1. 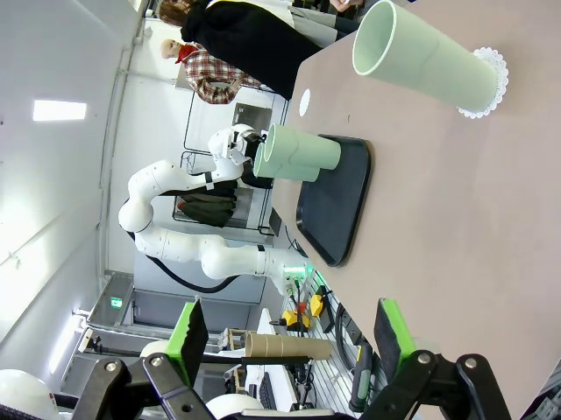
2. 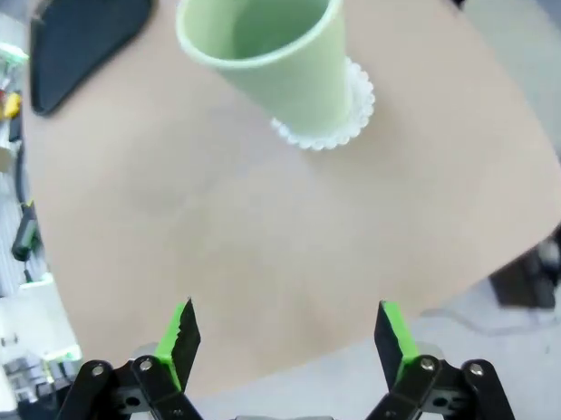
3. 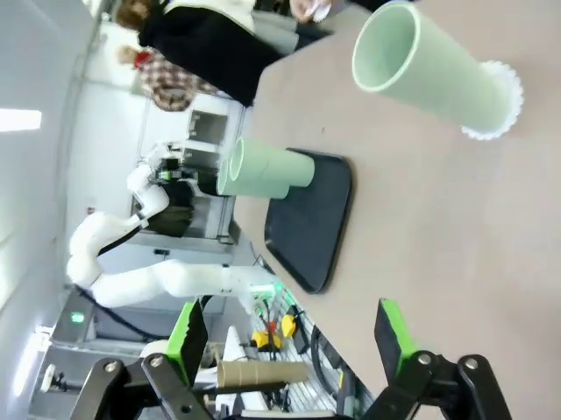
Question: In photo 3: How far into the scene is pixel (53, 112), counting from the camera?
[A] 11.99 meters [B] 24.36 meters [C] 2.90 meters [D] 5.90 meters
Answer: [C]

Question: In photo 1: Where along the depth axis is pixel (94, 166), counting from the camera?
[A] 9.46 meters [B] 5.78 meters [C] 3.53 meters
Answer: [C]

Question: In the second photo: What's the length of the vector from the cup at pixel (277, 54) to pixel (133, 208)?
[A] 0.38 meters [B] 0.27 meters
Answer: [B]

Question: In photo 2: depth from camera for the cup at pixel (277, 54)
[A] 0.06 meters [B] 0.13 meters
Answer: [B]

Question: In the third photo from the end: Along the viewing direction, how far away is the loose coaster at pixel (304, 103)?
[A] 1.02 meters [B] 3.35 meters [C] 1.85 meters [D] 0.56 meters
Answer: [A]

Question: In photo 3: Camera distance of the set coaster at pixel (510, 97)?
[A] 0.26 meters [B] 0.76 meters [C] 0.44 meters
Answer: [A]

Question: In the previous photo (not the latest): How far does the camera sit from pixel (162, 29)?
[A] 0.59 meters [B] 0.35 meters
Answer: [B]

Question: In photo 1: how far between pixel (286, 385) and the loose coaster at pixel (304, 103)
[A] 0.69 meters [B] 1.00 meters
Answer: [B]

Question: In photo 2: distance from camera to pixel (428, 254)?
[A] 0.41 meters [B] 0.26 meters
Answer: [B]

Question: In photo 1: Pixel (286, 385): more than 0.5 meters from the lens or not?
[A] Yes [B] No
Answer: [A]

